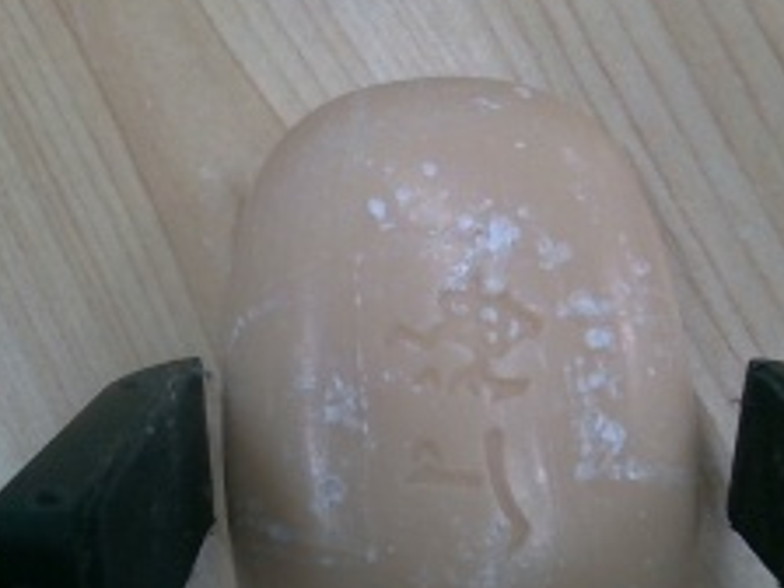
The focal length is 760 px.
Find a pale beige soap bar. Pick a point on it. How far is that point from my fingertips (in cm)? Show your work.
Where the fingertips would meet: pixel (471, 411), depth ≈ 11.2 cm
Pale beige soap bar: pixel (460, 418), depth ≈ 7.8 cm
Forward = object depth − fingertip depth = 7.8 − 11.2 = -3.4 cm
Right of the fingertips ≈ -0.4 cm
Down from the fingertips ≈ -0.1 cm
Straight-line distance = √(forward² + right² + down²) = √((-3.4)² + (-0.4)² + (-0.1)²) = 3.4 cm
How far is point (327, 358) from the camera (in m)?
0.074
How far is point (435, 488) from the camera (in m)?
0.081
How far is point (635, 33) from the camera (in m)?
0.120
